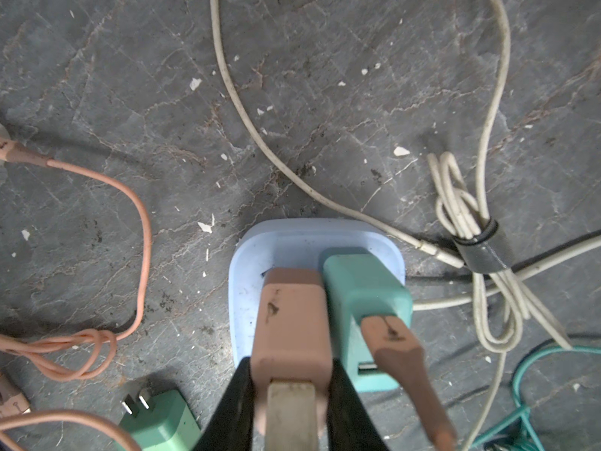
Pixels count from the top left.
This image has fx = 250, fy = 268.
* **pixel [340, 379] depth from viewpoint (cm):** 8.1
* **straight-line distance pixel [171, 122] to pixel [521, 224] (cm):** 22.2
* **point-to-point distance pixel [340, 379]–pixel [331, 126] (cm):** 11.7
* **pixel [521, 224] z distance from camera (cm):** 16.6
* **further back: pixel [171, 122] or pixel [295, 370]:** pixel [171, 122]
* **pixel [295, 370] → pixel [75, 87] length (cm):** 17.2
* **pixel [488, 241] observed depth (cm):** 14.0
